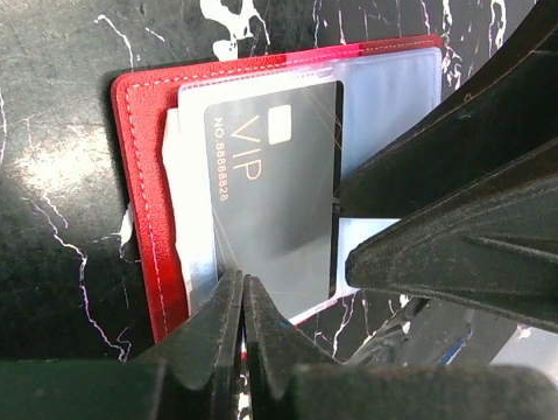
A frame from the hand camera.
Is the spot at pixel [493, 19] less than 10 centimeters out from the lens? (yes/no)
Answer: no
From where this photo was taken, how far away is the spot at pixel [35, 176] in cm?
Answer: 10.6 centimeters
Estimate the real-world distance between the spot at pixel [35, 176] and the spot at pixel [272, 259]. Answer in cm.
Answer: 8.0 centimeters
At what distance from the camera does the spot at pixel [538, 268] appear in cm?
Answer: 13.9 centimeters
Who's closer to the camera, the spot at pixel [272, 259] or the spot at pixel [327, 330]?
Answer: the spot at pixel [272, 259]
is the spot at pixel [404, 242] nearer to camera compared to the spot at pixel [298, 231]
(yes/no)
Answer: yes
